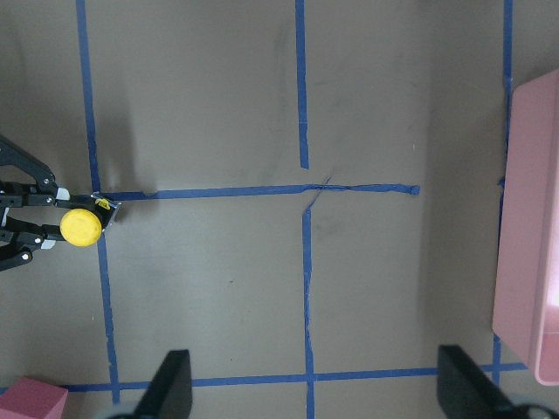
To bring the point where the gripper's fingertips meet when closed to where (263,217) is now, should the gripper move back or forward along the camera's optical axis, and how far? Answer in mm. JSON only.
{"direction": "forward", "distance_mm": 317}

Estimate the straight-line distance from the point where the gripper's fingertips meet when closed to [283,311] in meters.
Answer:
0.339

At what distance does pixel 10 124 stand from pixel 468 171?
0.531 metres

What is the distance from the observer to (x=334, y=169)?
47.2 centimetres

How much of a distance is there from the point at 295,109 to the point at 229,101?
0.249ft

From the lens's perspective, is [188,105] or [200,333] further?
[200,333]

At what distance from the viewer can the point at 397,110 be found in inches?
18.29

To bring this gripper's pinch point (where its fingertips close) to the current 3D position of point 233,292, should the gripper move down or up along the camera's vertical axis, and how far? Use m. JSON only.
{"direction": "down", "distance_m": 0.041}

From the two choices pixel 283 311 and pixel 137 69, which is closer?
pixel 137 69

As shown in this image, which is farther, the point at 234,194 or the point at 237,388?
the point at 237,388

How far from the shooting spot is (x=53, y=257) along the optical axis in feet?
1.573

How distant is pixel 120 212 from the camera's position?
1.555ft

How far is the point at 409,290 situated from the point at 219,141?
288 mm

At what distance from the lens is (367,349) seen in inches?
19.75

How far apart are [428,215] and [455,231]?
3.9 centimetres

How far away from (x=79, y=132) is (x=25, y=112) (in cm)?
6.3

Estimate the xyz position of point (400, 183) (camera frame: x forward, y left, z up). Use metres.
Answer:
(0.476, -0.141, 0.032)

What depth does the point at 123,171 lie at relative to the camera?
1.534 feet

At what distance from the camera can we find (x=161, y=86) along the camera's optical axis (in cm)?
45.6

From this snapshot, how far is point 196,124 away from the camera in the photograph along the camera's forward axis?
462mm

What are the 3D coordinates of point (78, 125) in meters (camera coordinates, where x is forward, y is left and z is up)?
(0.460, 0.230, 0.097)

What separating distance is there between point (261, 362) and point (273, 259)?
13.1cm

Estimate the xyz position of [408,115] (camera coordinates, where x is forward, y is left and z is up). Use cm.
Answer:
(46.6, -14.7, 11.0)

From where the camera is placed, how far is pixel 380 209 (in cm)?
47.9

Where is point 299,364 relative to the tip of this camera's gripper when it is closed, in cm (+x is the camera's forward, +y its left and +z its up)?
(34.2, -1.1, -13.3)
